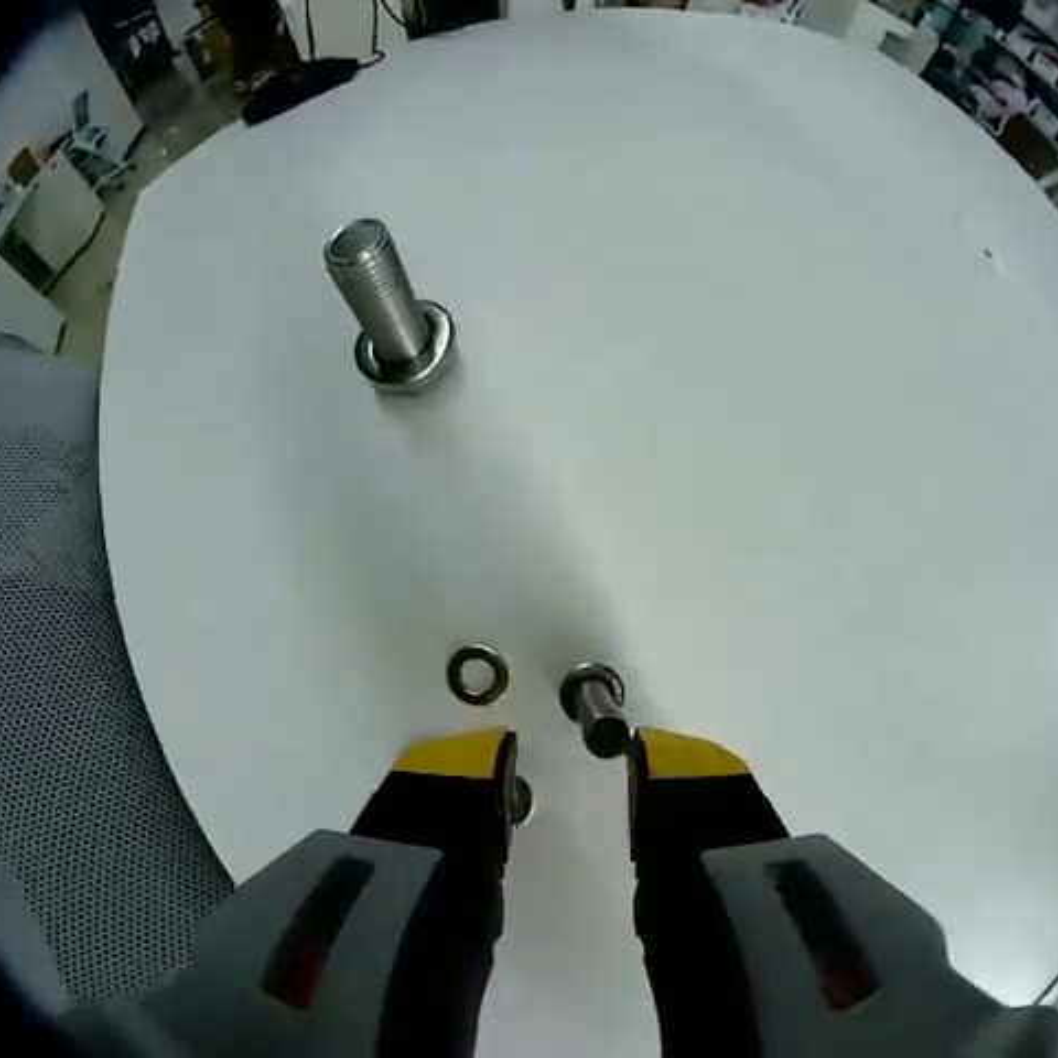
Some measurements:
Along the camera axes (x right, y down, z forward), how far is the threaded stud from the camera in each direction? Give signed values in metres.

-0.048, -0.067, 0.118

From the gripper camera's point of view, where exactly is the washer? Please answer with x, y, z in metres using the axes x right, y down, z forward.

-0.022, 0.046, 0.144

